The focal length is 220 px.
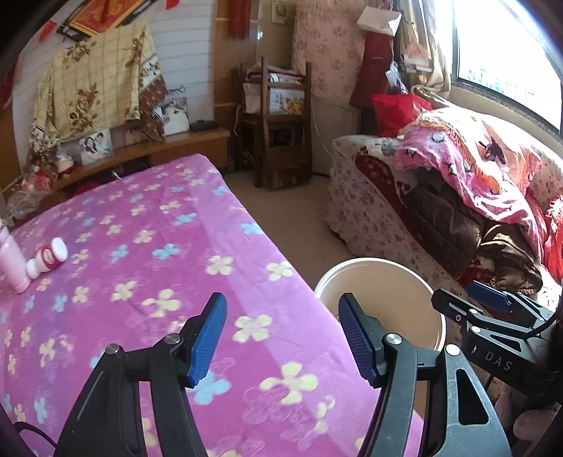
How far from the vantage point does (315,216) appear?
3.910ft

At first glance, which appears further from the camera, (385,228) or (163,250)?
(385,228)

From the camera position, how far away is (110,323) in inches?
7.40

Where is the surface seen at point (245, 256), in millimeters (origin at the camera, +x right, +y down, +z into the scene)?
(-50, 20, 296)

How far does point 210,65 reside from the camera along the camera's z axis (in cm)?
113.5

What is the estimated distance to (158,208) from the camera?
1.297 ft

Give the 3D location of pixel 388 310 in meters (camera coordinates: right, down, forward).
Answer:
(0.254, 0.164, 0.446)

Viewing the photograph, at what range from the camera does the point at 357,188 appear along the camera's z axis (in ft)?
2.544

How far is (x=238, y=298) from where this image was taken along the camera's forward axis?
240 mm

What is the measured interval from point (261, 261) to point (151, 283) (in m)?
0.156

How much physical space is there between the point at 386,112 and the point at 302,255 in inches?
30.05

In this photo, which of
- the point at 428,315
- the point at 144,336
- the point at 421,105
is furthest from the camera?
the point at 421,105

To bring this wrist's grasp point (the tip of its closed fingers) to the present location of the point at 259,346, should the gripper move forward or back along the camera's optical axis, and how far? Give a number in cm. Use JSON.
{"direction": "forward", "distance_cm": 6.4}

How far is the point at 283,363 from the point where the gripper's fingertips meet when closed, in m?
0.096

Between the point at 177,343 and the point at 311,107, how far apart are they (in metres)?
1.618

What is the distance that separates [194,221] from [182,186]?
17.6cm

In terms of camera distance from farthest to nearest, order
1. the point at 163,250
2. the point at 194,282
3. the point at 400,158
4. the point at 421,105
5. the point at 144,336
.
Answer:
the point at 421,105
the point at 400,158
the point at 163,250
the point at 194,282
the point at 144,336

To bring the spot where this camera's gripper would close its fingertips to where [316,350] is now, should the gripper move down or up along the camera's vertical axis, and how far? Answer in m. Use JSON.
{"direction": "down", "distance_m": 0.073}

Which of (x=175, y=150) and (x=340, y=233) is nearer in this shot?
(x=340, y=233)

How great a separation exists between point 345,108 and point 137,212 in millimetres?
1492

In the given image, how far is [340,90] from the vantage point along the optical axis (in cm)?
123.4

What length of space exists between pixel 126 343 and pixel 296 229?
3.180 ft

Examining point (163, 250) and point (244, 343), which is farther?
point (163, 250)

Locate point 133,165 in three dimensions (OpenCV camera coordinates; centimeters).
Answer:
(-99.7, -51.6, 114.1)

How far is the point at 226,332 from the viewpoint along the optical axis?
0.673ft

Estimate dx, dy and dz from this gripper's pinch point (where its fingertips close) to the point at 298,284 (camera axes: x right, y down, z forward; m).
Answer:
(0.022, 0.019, 0.131)

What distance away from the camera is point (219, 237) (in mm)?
326
